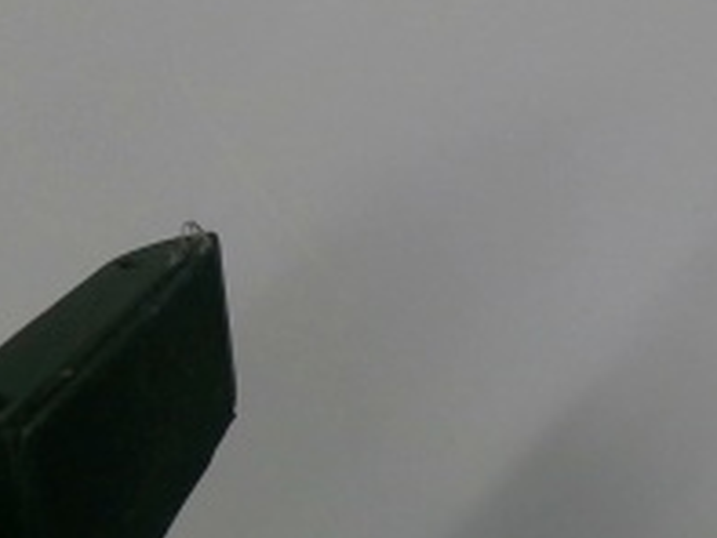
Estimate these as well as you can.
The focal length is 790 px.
In three-dimensional space, how far apart are the spot at (x=518, y=350) and the spot at (x=580, y=154)? ~5.6 cm
In three-dimensional space, how far apart are the spot at (x=351, y=158) and the spot at (x=482, y=230)? ~4.5 cm
In three-dimensional space, how far apart are the spot at (x=118, y=496) and the spot at (x=118, y=74)? ~20.7 cm
The spot at (x=118, y=74): how much farther than the spot at (x=482, y=230)? ~7.3 cm
The spot at (x=420, y=34) vs the spot at (x=118, y=496): is the first one nearer the camera? Reply YES or NO. NO
What's the camera depth reading for the spot at (x=518, y=350)? ~16.8 cm
Give the depth of the spot at (x=580, y=154) relative to the camera. ~19.1 cm
